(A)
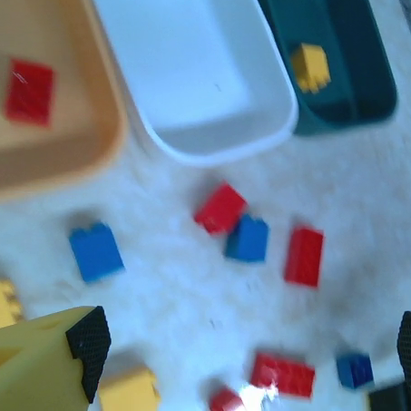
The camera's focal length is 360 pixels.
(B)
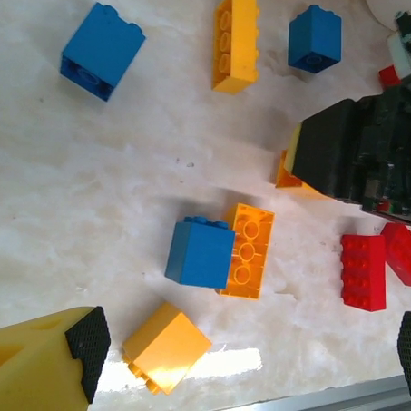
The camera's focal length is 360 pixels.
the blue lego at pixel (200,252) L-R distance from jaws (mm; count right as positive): -33
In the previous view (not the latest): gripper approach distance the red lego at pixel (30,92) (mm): 226
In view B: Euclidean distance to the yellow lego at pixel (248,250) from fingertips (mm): 162
